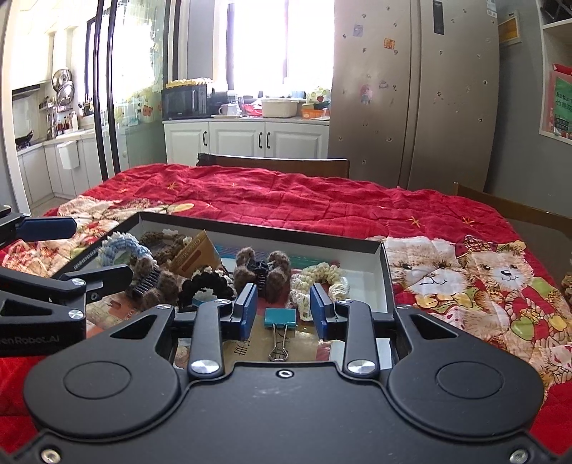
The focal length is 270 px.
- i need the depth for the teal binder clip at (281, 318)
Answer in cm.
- 21.3 centimeters
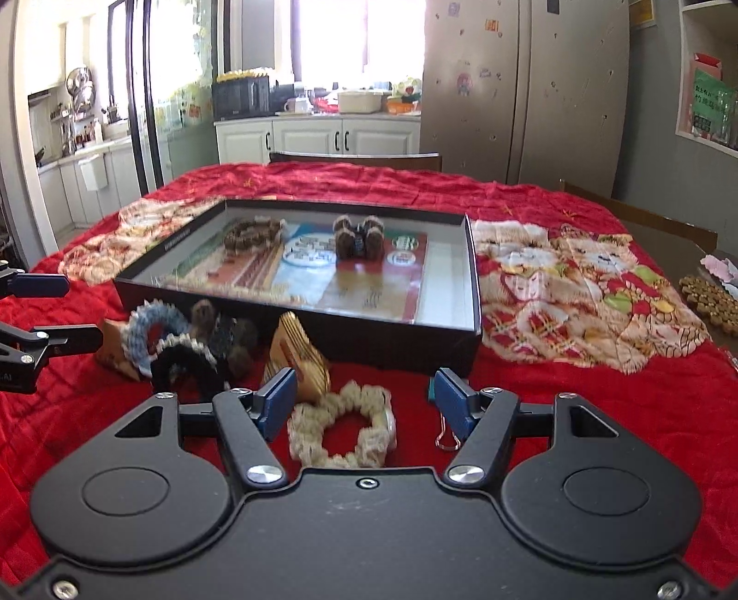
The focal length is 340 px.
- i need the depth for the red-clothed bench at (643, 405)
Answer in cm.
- 18.9 centimeters
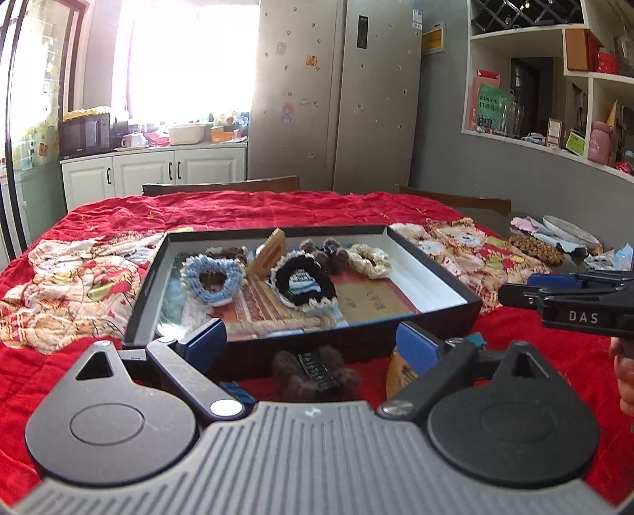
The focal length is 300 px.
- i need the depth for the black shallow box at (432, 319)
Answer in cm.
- 23.9 centimeters
